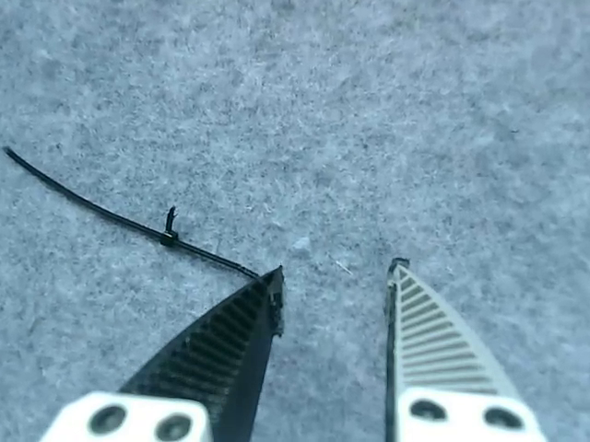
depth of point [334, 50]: 5 in
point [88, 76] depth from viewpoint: 6 in
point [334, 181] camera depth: 5 in
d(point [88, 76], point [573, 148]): 6 in
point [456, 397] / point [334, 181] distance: 3 in
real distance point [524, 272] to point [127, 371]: 5 in
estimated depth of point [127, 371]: 6 in
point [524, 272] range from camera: 5 in
